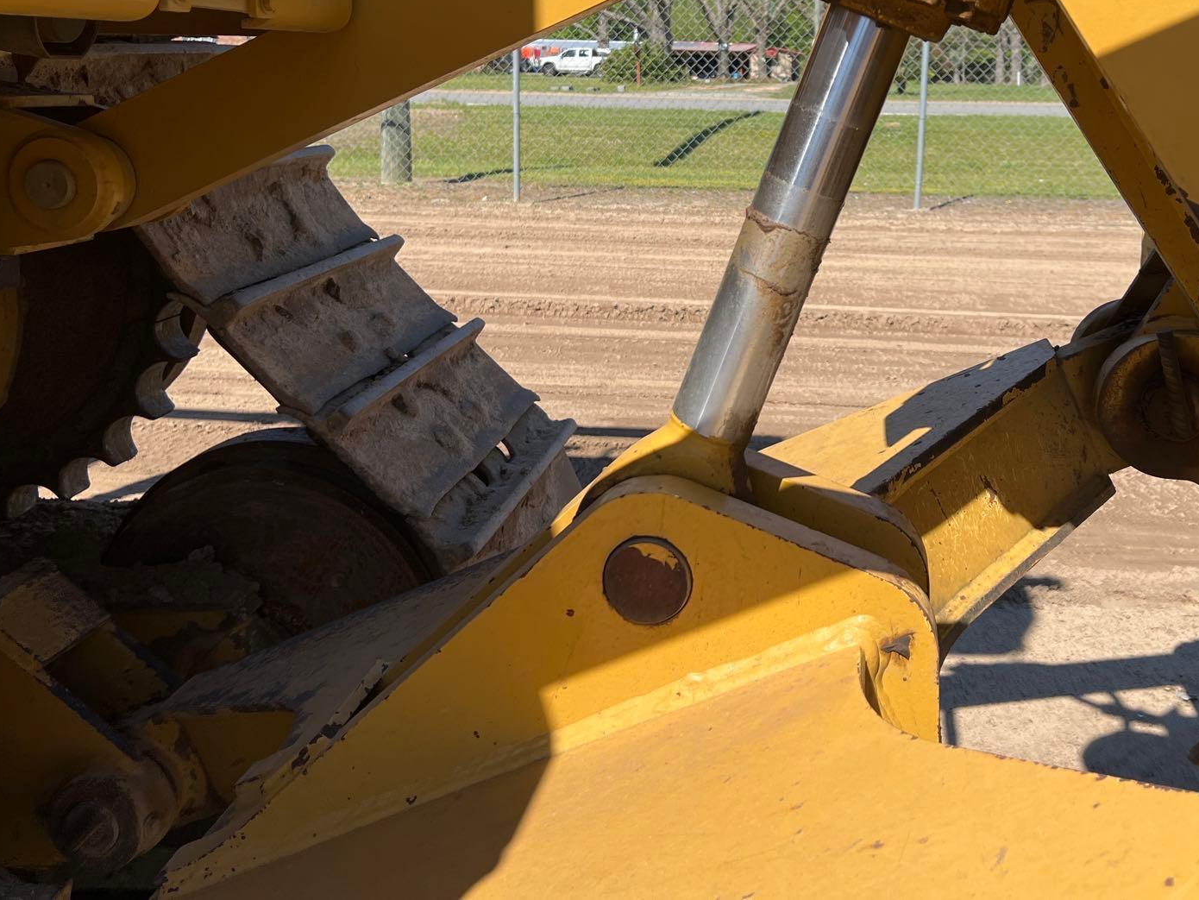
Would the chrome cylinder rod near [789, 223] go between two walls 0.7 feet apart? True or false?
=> True
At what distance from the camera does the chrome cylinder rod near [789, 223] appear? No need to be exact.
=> 7 feet
